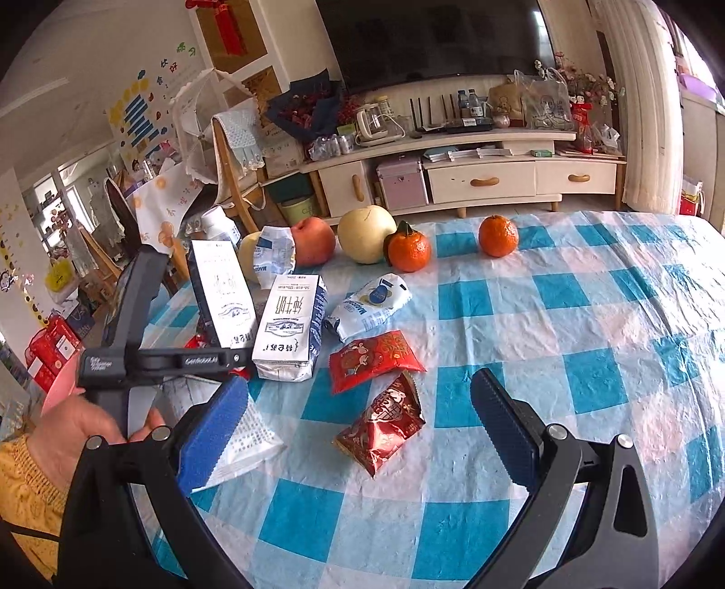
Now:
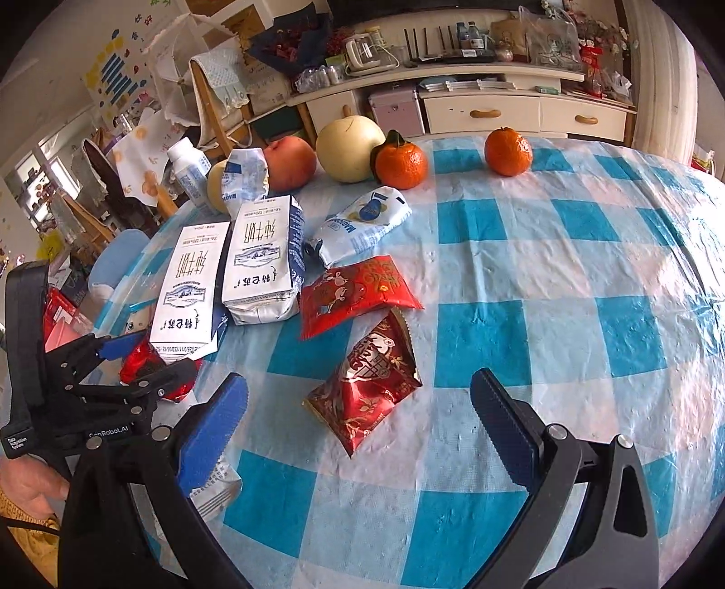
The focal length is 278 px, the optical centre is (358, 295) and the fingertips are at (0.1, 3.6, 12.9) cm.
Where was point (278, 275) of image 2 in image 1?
[299, 347]
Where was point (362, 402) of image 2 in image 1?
[382, 437]
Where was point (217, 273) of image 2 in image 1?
[249, 335]
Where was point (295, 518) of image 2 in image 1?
[325, 530]
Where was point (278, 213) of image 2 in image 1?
[306, 291]
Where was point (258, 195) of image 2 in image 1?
[285, 270]
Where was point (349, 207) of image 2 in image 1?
[361, 290]
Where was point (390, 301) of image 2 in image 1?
[401, 366]
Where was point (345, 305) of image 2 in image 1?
[368, 369]
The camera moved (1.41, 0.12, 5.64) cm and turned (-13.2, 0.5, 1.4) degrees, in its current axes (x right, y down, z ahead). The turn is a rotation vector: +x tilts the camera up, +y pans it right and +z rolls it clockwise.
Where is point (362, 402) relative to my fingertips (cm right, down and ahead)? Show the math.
In image 1: (382, 437)
Lens distortion: too large to triangulate
Estimated depth ≈ 12.7 cm
Right of the camera ≈ 0.2 cm
Down from the camera ≈ 5.1 cm
From the fingertips = (right, down, depth) - fingertips = (0.2, 5.1, 12.7) - (0.1, 3.6, 12.9) = (0.1, 1.5, -0.2) cm
Between the fingers? maybe
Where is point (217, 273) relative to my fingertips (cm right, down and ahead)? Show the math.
In image 1: (249, 335)
Lens distortion: too large to triangulate
Estimated depth ≈ 20.5 cm
Right of the camera ≈ -11.5 cm
Down from the camera ≈ -1.8 cm
From the fingertips = (right, down, depth) - fingertips = (-11.5, -1.8, 20.5) - (0.1, 3.6, 12.9) = (-11.6, -5.4, 7.6) cm
Between the fingers? no
